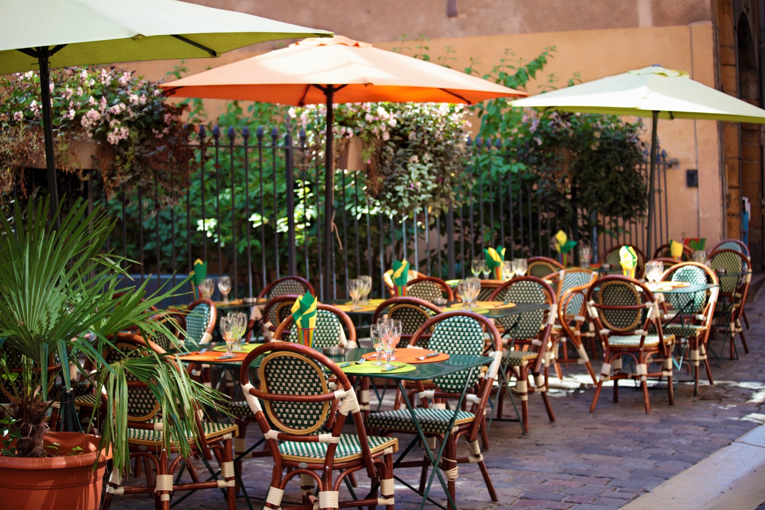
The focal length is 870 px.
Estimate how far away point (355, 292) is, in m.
6.523
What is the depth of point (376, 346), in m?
4.074
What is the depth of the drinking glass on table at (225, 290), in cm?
683.2
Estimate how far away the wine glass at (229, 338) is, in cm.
447.3
